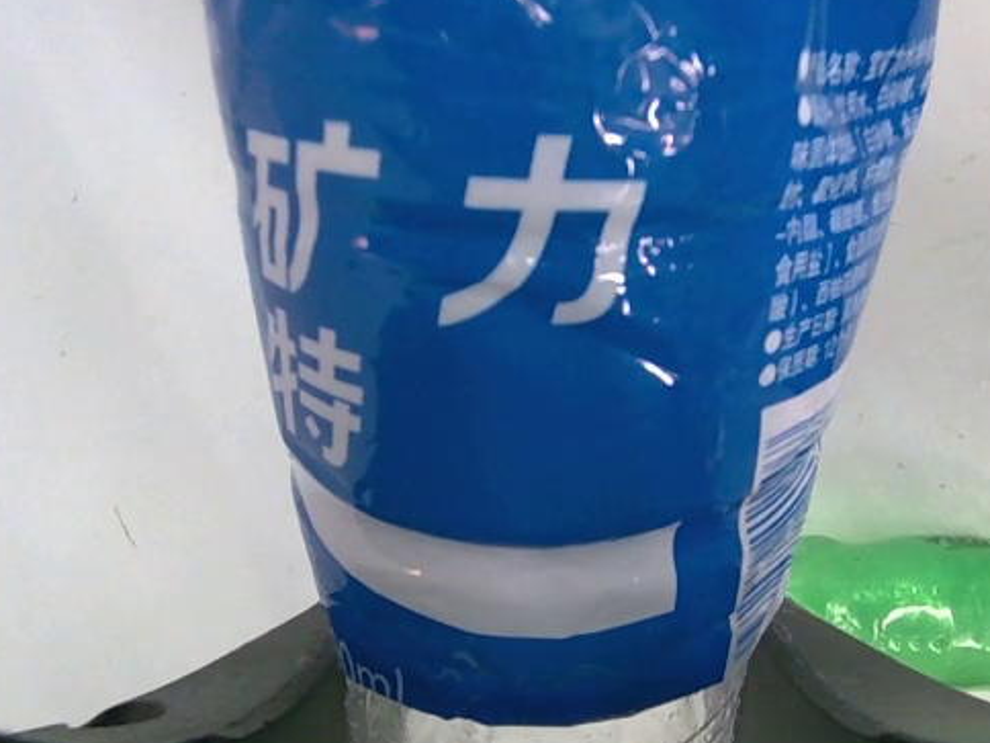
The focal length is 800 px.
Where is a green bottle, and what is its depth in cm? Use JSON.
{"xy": [974, 610], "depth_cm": 29.0}
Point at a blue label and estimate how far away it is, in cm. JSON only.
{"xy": [565, 217], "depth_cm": 6.3}
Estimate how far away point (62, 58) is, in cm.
47.0
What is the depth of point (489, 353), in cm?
6.6
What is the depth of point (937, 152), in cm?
35.9
